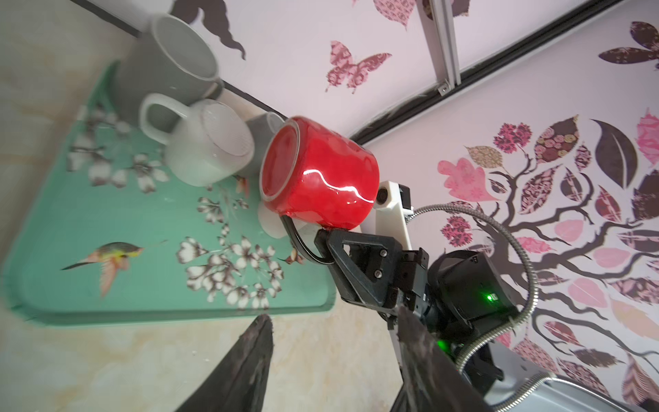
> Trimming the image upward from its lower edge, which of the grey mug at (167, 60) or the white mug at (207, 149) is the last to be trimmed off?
The grey mug.
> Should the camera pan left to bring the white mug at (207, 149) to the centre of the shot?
Yes.
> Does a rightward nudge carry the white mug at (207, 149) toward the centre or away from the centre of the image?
Toward the centre.
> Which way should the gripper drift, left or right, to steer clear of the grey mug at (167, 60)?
Right.
